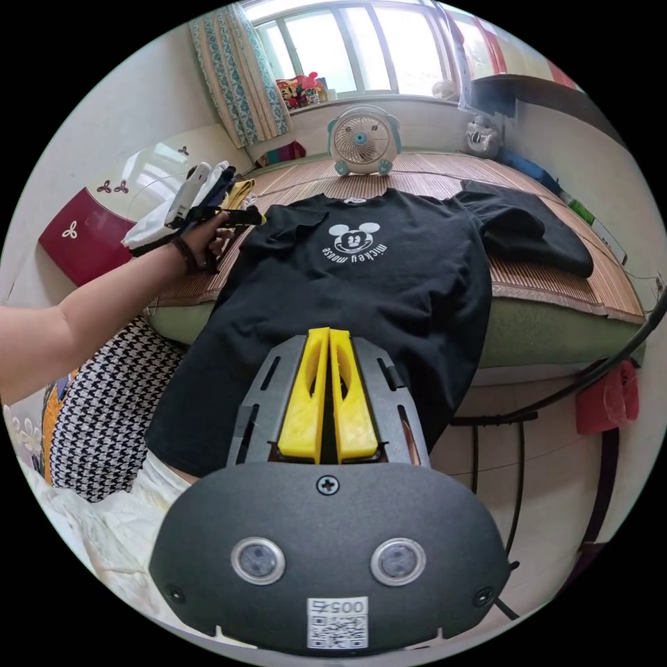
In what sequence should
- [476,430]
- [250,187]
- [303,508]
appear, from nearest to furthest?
[303,508]
[250,187]
[476,430]

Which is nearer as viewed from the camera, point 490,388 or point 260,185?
point 490,388

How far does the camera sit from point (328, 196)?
0.594m

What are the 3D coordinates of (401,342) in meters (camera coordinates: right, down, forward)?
(0.088, 0.006, 0.249)

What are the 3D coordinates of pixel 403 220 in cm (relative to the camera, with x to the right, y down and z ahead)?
(17.6, -30.3, 43.2)

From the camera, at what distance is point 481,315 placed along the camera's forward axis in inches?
10.43

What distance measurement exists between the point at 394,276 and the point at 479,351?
19.9 centimetres

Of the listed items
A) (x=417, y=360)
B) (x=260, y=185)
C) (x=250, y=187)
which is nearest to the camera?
(x=417, y=360)

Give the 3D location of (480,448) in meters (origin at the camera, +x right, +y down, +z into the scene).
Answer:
(0.569, 0.430, 0.560)

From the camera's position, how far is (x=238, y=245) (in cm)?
52.4

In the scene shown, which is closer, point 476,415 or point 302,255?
point 302,255

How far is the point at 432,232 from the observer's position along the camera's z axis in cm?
38.0

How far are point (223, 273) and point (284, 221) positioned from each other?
23.3 cm

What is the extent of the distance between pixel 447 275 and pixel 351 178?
721 millimetres

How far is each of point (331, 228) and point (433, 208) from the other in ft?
0.970

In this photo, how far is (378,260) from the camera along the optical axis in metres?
0.370

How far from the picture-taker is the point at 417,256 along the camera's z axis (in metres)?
0.352

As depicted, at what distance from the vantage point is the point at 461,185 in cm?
42.4

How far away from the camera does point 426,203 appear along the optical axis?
1.469 feet

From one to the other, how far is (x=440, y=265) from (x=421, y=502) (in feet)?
1.253

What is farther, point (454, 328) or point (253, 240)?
point (253, 240)

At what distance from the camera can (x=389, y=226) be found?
1.400ft

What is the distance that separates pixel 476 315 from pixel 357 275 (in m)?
0.226
